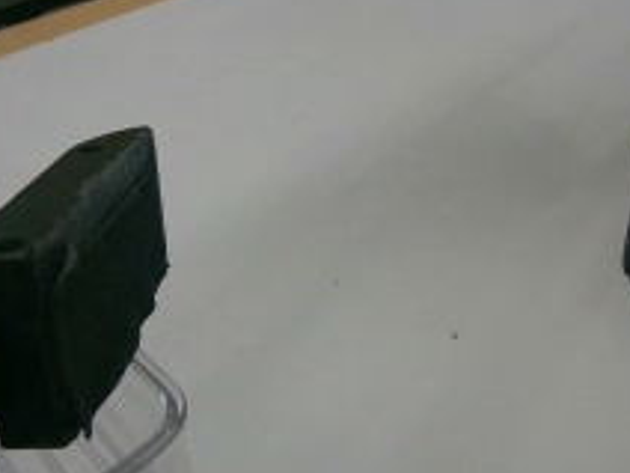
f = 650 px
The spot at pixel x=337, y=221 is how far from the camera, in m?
About 0.282 meters.
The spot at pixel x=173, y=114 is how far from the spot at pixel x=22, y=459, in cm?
About 20.9 centimeters.
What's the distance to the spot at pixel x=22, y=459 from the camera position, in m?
About 0.200 meters.
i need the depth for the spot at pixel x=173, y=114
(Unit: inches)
About 14.2 inches.
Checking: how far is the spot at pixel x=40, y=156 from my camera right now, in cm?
About 33.3 centimeters.
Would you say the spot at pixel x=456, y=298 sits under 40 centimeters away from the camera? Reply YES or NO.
YES.
